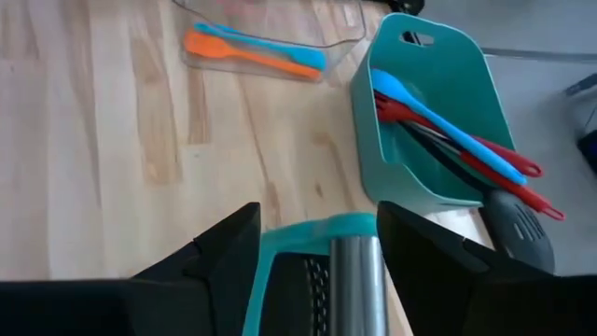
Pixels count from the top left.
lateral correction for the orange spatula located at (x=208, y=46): left
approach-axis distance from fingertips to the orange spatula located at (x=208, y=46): 0.374 m
